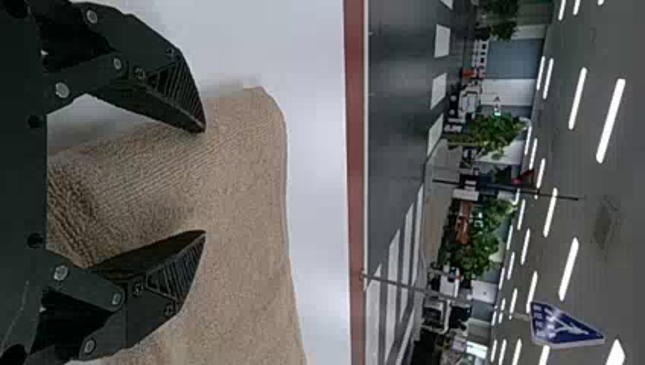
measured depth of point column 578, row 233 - 5696 mm.
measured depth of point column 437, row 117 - 7215 mm.
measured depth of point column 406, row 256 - 5760 mm.
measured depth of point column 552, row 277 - 6778 mm.
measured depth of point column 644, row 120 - 3988 mm.
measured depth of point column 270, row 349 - 359 mm.
